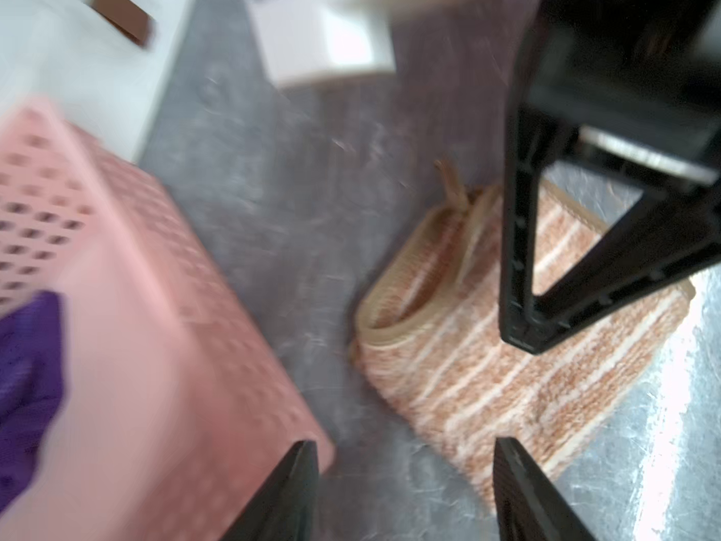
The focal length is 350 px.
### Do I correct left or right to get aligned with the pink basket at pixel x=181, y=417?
Left

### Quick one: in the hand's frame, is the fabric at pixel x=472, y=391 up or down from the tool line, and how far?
4.5 cm down

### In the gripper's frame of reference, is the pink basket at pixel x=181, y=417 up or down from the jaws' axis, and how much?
9.8 cm down

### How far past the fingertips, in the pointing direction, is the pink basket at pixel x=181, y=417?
Roughly 9.3 cm

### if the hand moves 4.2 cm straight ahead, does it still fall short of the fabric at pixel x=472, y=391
Yes

